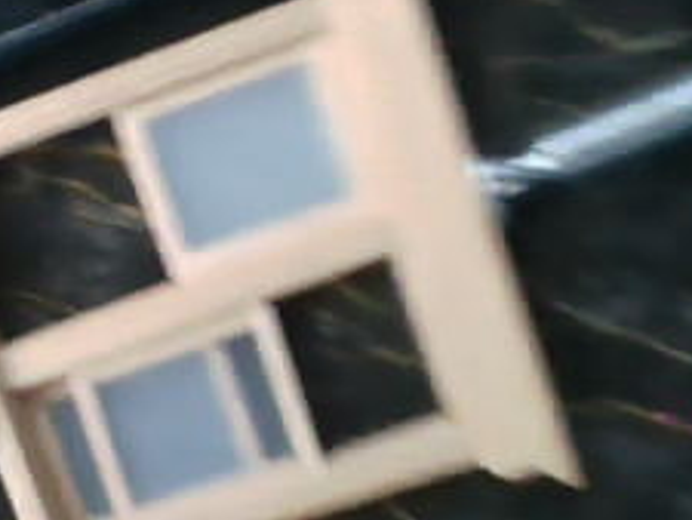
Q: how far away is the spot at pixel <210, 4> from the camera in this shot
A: The z-distance from the camera to the spot at pixel <210, 4> is 37.7 cm.
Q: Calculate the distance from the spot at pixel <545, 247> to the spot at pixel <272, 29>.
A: The straight-line distance between the spot at pixel <545, 247> and the spot at pixel <272, 29> is 9.8 cm.
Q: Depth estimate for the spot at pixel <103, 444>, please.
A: In this image, the depth of the spot at pixel <103, 444> is roughly 38.0 cm.
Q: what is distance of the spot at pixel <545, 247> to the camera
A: The camera sees the spot at pixel <545, 247> at a depth of 40.0 cm.
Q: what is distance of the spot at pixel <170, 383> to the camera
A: Seen from the camera, the spot at pixel <170, 383> lies at a depth of 38.2 cm.
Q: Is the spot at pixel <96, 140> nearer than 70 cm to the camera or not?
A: Yes
